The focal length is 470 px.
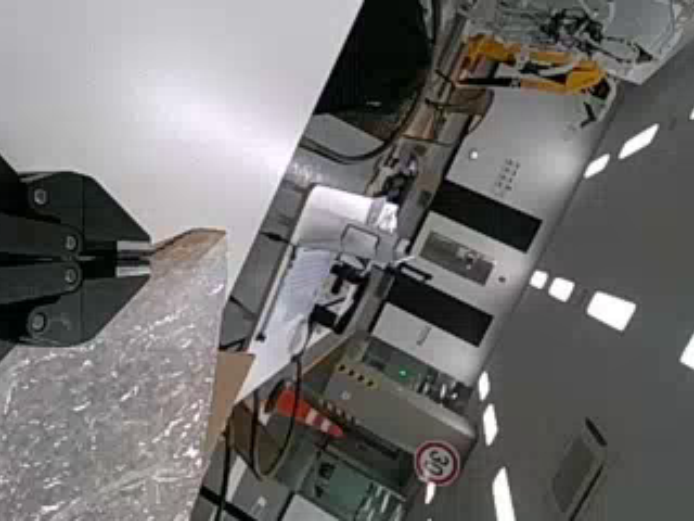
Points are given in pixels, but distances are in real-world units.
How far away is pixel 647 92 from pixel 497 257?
3669mm

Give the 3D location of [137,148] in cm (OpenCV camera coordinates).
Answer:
(-15.3, -8.2, 33.8)

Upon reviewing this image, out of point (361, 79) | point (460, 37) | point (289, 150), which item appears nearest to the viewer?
point (289, 150)

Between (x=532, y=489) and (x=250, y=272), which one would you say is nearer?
(x=250, y=272)

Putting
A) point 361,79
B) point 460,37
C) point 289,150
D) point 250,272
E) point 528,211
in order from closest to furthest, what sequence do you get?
point 289,150 < point 361,79 < point 250,272 < point 460,37 < point 528,211

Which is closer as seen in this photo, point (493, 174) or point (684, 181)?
point (684, 181)

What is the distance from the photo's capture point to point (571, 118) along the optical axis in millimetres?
8991

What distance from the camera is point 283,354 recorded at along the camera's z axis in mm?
1423

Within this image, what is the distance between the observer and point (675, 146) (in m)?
5.272

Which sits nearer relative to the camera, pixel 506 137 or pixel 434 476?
pixel 434 476

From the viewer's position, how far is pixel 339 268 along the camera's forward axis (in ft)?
4.692

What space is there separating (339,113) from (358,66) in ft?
0.801

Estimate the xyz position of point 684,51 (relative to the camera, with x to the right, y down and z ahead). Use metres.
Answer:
(4.735, -2.950, 6.609)

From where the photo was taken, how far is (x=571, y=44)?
344.5 centimetres

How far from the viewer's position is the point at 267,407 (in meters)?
4.741

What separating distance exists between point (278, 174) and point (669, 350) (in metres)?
3.839

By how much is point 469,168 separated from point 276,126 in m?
9.405

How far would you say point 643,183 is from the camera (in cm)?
572.5

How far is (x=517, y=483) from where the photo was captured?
5.071 meters

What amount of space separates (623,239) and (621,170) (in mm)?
1877

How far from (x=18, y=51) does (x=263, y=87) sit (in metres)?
0.239

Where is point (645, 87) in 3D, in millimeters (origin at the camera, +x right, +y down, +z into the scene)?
(4882, -2835, 7704)

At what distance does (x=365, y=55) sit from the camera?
43.82 inches
